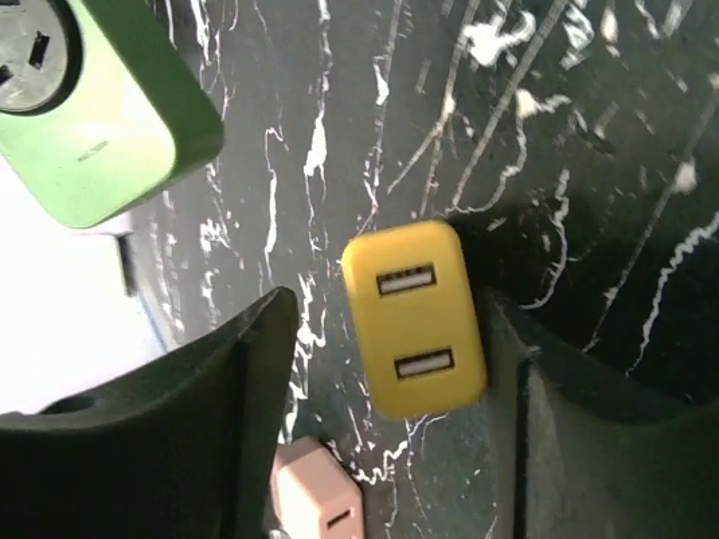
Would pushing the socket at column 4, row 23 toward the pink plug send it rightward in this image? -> Yes.
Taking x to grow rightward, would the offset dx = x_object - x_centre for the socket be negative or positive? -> Negative.
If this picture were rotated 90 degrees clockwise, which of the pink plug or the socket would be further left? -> The pink plug.
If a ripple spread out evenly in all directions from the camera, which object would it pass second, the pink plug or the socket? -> The pink plug.
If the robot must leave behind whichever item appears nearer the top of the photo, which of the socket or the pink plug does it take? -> The pink plug.
